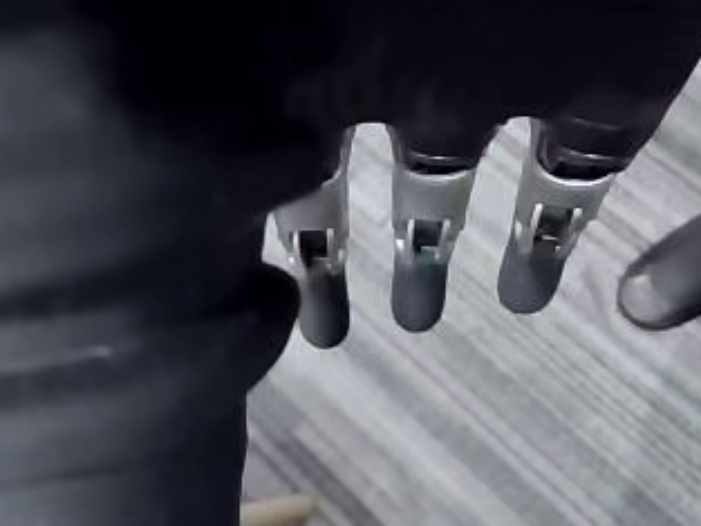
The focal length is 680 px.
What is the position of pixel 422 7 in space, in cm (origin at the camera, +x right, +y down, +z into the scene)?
(0.7, -2.4, 7.2)

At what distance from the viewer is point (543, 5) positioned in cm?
7.8

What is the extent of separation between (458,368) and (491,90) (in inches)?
21.54

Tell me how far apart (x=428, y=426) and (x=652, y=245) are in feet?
0.821

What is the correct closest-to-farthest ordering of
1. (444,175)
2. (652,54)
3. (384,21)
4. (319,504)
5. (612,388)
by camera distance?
(384,21) < (652,54) < (444,175) < (612,388) < (319,504)

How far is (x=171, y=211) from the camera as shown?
0.162 feet

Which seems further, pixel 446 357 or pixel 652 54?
pixel 446 357

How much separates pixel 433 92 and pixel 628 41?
24mm

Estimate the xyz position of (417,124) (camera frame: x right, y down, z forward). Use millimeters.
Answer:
(9, -18, 94)

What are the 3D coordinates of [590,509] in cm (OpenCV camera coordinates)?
(20.5, 20.9, 54.6)

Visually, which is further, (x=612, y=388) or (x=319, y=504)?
(x=319, y=504)

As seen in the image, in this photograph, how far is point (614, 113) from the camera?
4.26 inches

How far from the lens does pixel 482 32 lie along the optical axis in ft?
0.261

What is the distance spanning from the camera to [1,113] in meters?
0.042

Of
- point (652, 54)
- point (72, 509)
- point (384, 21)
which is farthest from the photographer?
point (652, 54)

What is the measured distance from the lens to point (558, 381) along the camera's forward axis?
577 millimetres

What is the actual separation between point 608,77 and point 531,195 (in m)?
0.070

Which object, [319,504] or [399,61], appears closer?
[399,61]

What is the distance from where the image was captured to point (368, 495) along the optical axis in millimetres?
636

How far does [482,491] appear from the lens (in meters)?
0.589

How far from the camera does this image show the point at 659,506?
1.714 ft

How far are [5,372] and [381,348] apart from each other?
61.4 centimetres

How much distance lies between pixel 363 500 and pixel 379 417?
84 mm
